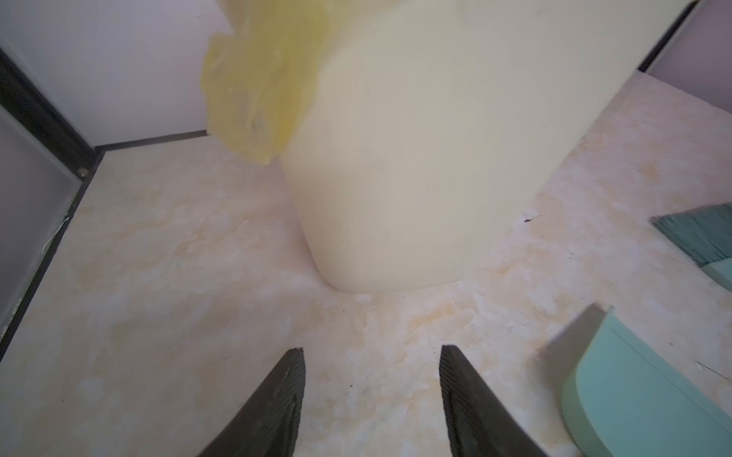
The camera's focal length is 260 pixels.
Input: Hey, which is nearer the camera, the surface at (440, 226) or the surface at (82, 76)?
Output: Pretty sure it's the surface at (440, 226).
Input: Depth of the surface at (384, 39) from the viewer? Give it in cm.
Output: 7.9 centimeters or so.
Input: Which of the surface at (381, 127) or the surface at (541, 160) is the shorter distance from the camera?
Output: Going with the surface at (381, 127).
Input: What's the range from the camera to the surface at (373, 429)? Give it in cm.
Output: The camera is 19.4 centimeters from the surface at (373, 429).
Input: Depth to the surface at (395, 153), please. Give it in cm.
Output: 11.7 centimeters from the camera.
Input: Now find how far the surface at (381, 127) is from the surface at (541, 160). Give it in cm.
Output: Roughly 9.4 centimeters.
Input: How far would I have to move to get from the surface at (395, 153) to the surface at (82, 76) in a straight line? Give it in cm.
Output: Somewhere around 48.0 centimeters.
